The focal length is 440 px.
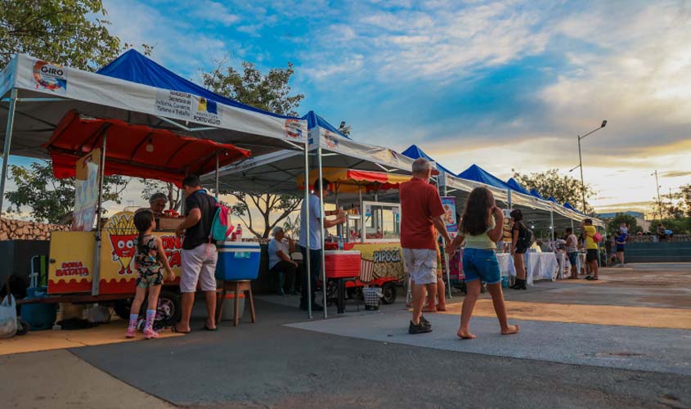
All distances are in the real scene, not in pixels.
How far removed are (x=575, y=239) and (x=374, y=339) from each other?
13387 millimetres

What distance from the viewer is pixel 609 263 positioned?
26.2 meters

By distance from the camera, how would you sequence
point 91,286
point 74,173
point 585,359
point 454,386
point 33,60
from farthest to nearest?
1. point 74,173
2. point 91,286
3. point 33,60
4. point 585,359
5. point 454,386

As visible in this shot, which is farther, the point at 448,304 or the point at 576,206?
the point at 576,206

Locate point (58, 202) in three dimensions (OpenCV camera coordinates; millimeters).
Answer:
(-11387, -81, 17328)

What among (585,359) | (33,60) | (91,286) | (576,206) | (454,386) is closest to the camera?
(454,386)

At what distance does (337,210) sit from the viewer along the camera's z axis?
9.08 m

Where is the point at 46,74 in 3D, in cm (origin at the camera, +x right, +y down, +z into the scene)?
(-310, -135, 452)

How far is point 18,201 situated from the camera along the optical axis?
1648 centimetres

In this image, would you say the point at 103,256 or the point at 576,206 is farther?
the point at 576,206

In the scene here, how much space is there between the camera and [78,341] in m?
4.70

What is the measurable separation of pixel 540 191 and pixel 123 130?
45.9 meters

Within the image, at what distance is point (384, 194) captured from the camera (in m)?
12.8

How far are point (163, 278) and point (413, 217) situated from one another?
335cm

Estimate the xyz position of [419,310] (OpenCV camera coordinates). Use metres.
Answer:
(0.84, 1.20, 4.96)

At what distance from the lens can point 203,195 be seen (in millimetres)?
5469

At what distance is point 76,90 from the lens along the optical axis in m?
4.72

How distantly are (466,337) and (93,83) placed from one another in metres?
4.88

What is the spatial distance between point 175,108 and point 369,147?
141 inches

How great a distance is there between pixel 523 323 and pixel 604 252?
75.6ft

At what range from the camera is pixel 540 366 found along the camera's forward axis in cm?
336

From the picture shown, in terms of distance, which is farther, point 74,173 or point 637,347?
point 74,173

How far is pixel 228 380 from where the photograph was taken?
3236mm
